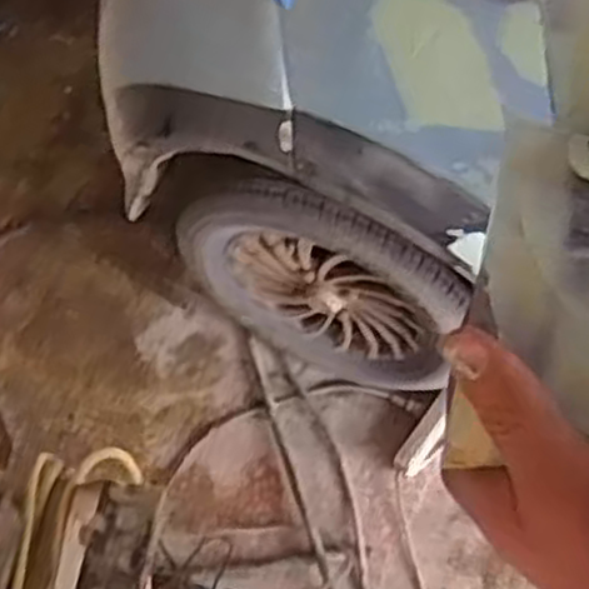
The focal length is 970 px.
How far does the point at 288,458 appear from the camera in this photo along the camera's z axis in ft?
5.173

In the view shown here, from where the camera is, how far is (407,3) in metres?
0.856

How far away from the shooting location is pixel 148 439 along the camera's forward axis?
5.405ft

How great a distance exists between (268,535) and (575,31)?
127.6 cm

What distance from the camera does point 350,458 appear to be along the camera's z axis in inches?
62.14

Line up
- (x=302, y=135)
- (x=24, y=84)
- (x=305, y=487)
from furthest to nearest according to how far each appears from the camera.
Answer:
(x=24, y=84) → (x=305, y=487) → (x=302, y=135)

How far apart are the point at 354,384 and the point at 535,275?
4.181 feet

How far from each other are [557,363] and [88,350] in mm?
1398

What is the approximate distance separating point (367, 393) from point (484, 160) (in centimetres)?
70.2

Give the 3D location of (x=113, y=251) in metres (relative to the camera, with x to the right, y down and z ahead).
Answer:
(-0.328, -0.078, 1.783)

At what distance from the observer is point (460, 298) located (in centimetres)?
126.4

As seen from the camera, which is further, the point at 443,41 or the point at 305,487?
the point at 305,487

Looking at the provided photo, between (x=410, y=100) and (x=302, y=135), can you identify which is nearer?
(x=410, y=100)

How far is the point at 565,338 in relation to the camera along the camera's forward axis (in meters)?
0.362

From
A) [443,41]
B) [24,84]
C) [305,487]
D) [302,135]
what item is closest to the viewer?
[443,41]

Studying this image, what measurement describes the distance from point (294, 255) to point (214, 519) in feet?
1.517

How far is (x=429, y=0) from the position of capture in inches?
33.09

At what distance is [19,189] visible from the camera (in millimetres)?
1831

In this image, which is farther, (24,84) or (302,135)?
(24,84)

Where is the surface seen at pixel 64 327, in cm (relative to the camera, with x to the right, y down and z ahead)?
(-39.1, 5.5, 168.2)

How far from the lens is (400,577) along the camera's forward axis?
1491mm

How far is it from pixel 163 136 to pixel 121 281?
1.823 ft

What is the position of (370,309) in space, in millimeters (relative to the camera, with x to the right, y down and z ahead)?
(112, 22, 1413)
